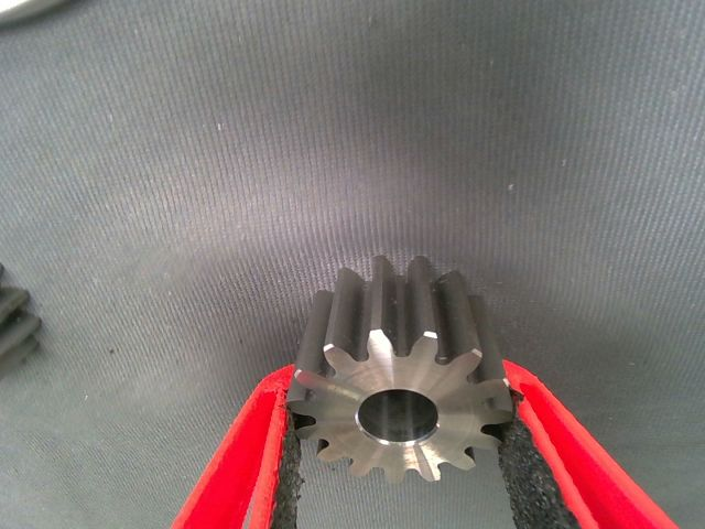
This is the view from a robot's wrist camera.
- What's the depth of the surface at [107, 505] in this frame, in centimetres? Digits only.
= 15.1
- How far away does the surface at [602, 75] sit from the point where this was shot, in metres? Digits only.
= 0.069
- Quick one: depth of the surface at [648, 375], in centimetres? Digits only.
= 10.2
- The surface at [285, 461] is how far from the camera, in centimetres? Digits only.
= 7.3
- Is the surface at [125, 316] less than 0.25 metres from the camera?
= Yes.
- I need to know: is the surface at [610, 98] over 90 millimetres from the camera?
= No.
